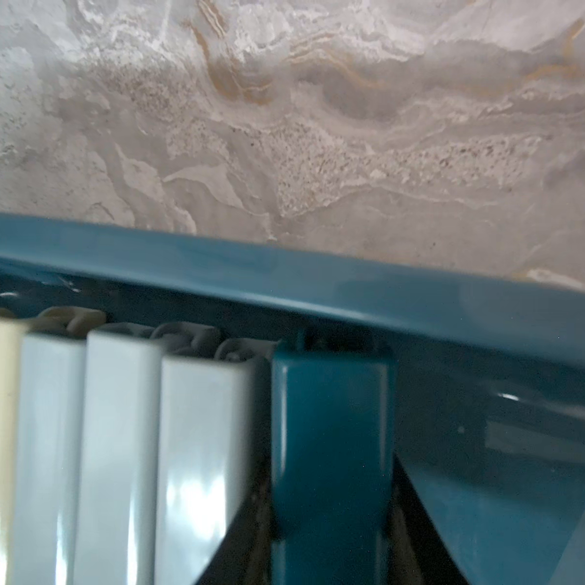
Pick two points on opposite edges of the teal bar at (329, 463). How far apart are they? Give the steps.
True size ~ 2.7 cm
Opposite edges: (271, 463), (392, 464)
Size in the image = sqrt((392 - 271)**2 + (464 - 463)**2) = 121 px
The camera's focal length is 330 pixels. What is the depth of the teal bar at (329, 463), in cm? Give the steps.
Distance = focal length * true size / size in the image = 330 * 2.7 / 121 = 7.4 cm
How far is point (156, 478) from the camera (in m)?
0.089
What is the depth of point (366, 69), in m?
0.115
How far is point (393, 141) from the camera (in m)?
0.113
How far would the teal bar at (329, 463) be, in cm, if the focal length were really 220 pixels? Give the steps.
Distance = focal length * true size / size in the image = 220 * 2.7 / 121 = 4.9 cm
